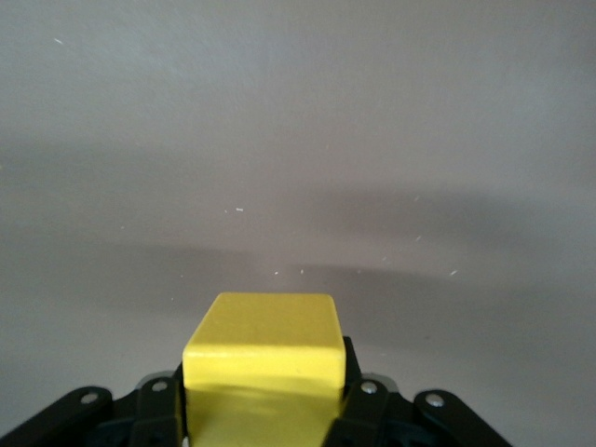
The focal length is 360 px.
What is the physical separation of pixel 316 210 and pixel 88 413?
0.166m

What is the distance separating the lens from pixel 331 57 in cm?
21.3

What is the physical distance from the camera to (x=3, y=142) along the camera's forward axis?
238 millimetres

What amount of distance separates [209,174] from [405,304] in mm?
161

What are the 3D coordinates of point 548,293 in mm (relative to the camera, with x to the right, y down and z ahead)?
(170, 47, 245)

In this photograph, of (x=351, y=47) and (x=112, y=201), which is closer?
(x=351, y=47)

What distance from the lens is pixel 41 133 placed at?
0.770 ft

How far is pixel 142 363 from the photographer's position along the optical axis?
27.9 cm

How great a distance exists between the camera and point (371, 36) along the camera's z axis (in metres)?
0.209

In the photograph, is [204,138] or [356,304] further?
[356,304]

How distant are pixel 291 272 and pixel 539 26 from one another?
20.9 centimetres

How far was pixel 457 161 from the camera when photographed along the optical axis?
8.85 inches

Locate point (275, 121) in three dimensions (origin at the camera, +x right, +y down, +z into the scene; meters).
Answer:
(-0.016, -0.064, 0.224)

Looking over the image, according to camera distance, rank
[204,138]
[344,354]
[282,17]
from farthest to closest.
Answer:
[204,138]
[282,17]
[344,354]

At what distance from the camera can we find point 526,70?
0.685ft

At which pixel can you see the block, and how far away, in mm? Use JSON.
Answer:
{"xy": [265, 358], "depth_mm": 117}

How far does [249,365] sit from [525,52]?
8.86 inches

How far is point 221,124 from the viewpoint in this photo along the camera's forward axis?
227 mm
